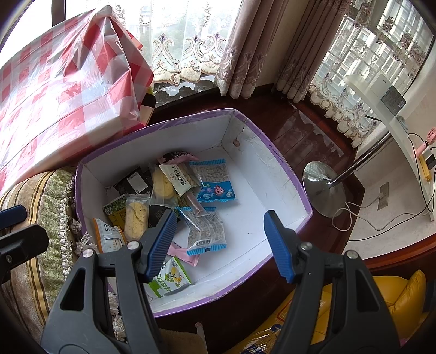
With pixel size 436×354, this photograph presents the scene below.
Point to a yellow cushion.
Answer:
(394, 299)

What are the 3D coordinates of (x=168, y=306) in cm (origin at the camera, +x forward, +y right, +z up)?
(14.8, -6.4, -17.0)

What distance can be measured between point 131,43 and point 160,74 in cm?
67.9

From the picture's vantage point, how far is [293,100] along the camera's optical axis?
1.38 metres

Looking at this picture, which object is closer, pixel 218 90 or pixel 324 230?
pixel 324 230

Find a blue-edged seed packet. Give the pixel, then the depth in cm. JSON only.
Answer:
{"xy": [205, 231], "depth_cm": 25.8}

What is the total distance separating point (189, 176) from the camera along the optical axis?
323 mm

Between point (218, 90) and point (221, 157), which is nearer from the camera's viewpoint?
point (221, 157)

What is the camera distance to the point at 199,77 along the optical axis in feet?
3.42

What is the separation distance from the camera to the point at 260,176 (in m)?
0.33

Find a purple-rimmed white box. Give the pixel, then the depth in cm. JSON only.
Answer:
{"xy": [284, 169], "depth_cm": 27.8}

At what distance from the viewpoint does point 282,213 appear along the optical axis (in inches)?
11.98

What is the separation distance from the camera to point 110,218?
0.24 m

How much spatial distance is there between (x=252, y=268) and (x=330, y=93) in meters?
1.57

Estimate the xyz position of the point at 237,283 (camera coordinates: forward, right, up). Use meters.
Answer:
(0.167, 0.020, -0.137)

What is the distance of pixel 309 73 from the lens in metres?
1.09

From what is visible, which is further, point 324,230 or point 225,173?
point 324,230

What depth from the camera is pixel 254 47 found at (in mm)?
798

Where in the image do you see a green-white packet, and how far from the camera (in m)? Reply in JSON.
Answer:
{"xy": [170, 277], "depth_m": 0.219}

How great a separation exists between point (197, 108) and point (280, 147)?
0.69 m

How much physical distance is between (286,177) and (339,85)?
139.6 cm

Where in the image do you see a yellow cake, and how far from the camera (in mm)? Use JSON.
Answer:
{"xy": [136, 215], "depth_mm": 244}
